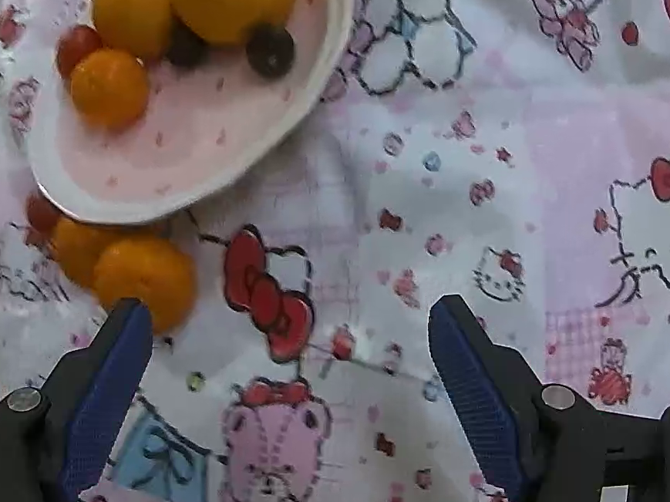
Q1. Is the dark round fruit at (x=272, y=49) too wide for the robot's fingers, which open to 40 mm? (yes/no)
A1. No.

Q2. Holding the camera still, in which sideways direction must the plate at (x=213, y=119) be moved to be centred in the image?
A2. Right.

